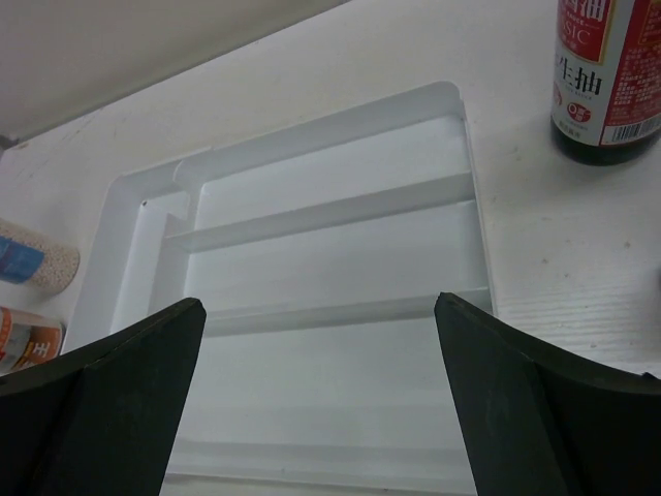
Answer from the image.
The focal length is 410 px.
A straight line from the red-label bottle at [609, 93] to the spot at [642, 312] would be 12.0 cm long.
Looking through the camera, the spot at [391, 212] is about 31.0 cm away.
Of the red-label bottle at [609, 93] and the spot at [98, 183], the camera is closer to the red-label bottle at [609, 93].
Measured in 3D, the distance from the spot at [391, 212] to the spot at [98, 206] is 37.5 cm.
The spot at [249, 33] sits 50.1 cm from the camera.
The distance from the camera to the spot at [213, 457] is 29.5 cm.
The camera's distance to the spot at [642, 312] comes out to 22.1 cm.
